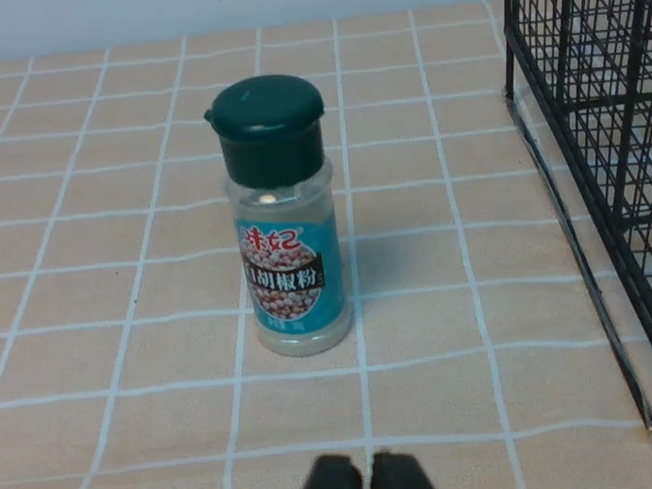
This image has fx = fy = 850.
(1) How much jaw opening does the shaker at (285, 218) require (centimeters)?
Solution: Best guess: 3.5 centimeters.
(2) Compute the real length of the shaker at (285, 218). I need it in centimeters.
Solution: 10.7 centimeters or so.
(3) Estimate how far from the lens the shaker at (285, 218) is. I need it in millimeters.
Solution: 284 millimeters from the camera.
